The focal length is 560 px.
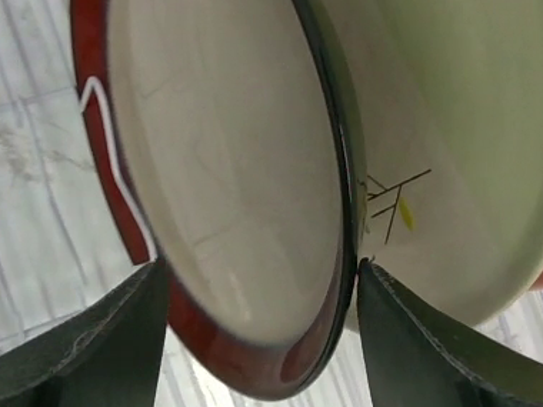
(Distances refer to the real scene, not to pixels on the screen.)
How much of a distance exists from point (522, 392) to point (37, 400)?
0.192 ft

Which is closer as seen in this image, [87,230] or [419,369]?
[419,369]

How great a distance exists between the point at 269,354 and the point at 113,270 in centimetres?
12.9

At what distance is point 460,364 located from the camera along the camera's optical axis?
0.267ft

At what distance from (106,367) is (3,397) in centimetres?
3.0

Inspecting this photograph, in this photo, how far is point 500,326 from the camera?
365 mm

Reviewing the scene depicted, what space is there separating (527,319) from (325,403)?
150 mm

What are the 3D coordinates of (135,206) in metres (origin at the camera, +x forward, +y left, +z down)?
(0.283, 0.069, 0.001)

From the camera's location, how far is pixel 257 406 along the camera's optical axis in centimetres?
32.1

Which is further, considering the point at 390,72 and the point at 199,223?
the point at 199,223

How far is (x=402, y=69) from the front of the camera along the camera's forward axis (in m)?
0.197

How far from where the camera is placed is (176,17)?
8.31 inches

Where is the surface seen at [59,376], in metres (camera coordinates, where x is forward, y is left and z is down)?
(0.078, 0.030, 0.024)

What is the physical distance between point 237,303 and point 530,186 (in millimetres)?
123

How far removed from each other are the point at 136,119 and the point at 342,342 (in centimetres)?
17.9

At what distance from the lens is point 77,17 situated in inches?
10.22

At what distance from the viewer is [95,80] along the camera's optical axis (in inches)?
10.79

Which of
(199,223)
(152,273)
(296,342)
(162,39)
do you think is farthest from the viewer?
(199,223)

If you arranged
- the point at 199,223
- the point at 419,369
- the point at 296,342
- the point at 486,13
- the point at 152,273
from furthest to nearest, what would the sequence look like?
the point at 199,223 > the point at 296,342 > the point at 486,13 > the point at 152,273 > the point at 419,369

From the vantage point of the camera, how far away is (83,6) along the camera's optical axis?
0.254 m

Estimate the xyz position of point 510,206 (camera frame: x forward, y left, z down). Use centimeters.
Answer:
(17.6, -7.5, 0.1)

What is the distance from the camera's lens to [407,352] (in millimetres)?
96
